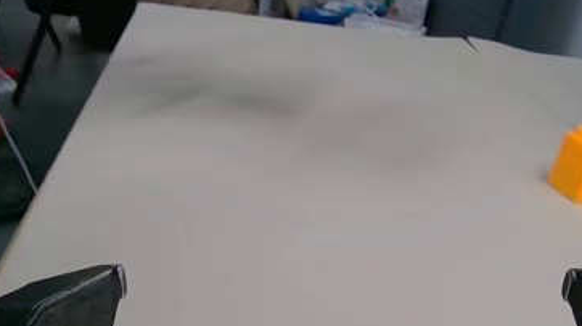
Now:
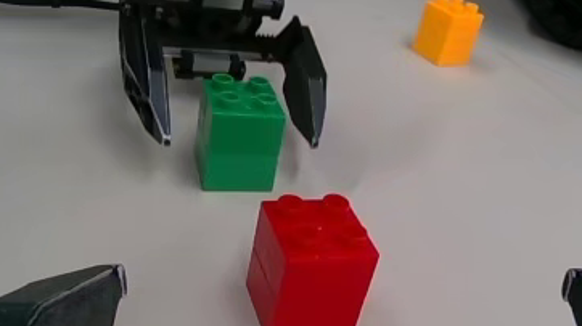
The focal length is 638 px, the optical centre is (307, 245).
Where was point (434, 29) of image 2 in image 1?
[574, 163]
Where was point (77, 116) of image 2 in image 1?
[159, 244]
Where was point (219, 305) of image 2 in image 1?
out of view
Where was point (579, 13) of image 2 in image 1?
out of view
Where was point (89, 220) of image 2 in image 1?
out of view
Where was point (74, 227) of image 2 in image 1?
out of view
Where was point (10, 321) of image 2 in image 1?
on the gripper
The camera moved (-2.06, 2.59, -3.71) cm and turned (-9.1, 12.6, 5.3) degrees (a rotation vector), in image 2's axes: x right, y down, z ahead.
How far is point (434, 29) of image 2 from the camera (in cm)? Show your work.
In image 1: (574, 163)
Lens distortion: small
Without the rotation = (574, 163) rotated by (9.1, -12.6, -5.3) degrees = (414, 48)
Disparity in x = 414 - 434 = -20 px
Pixels from centre = 414 - 307 = 107 px
Depth = (focal length * move right - pixels from centre * move ahead) / disparity = (638 * (-2.06) - 107 * (-3.71)) / (-20) = (-1314.28 - (-396.97)) / (-20) = -917.31 / (-20) = 45.9 cm
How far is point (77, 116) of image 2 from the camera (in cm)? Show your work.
In image 1: (159, 244)
Lens distortion: small
Without the rotation = (159, 244) rotated by (9.1, -12.6, -5.3) degrees = (-7, 159)
Disparity in x = -7 - 77 = -84 px
Pixels from centre = -7 - 307 = -314 px
Depth = (focal length * move right - pixels from centre * move ahead) / disparity = (638 * (-2.06) - (-314) * (-3.71)) / (-84) = (-1314.28 - 1164.94) / (-84) = -2479.22 / (-84) = 29.5 cm
